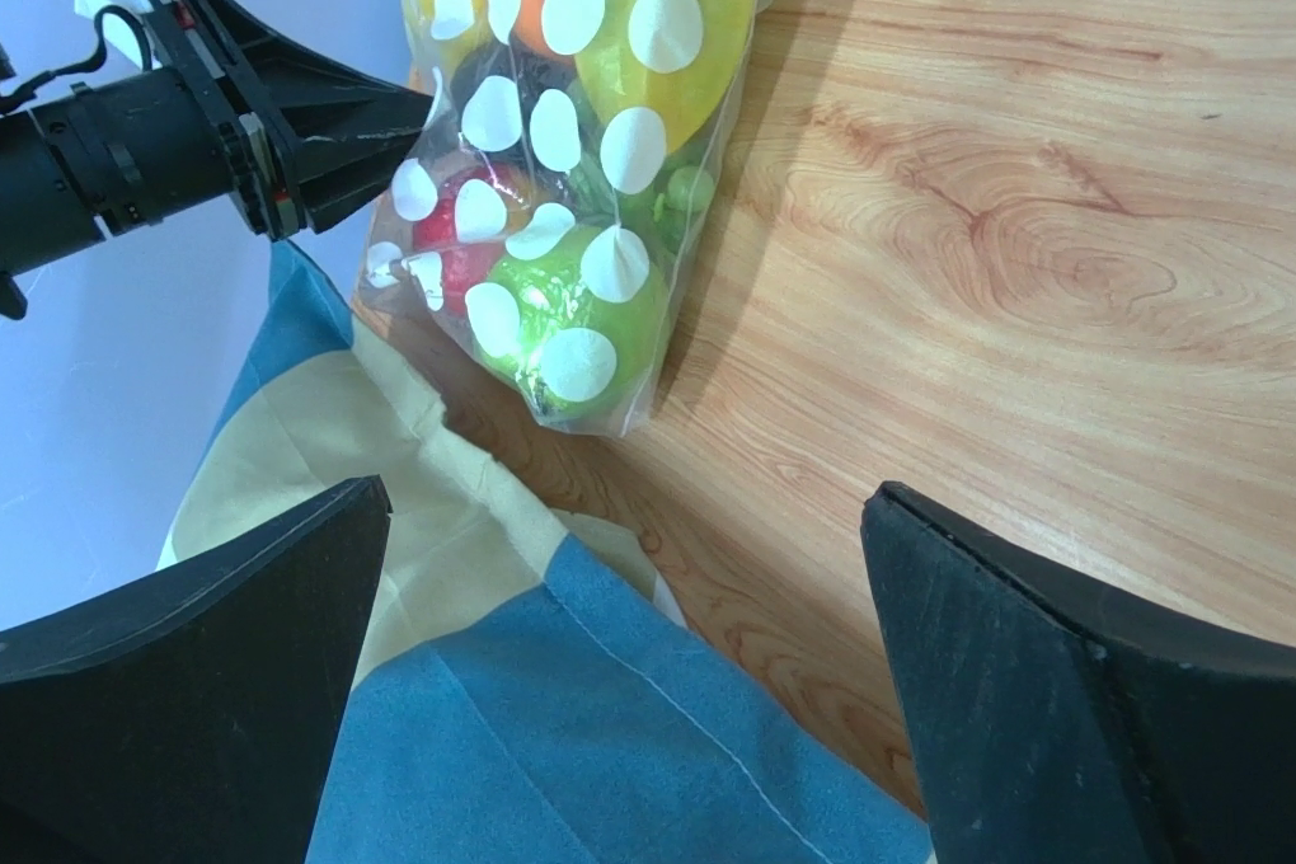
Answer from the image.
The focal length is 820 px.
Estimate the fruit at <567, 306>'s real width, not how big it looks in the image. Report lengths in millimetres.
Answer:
88mm.
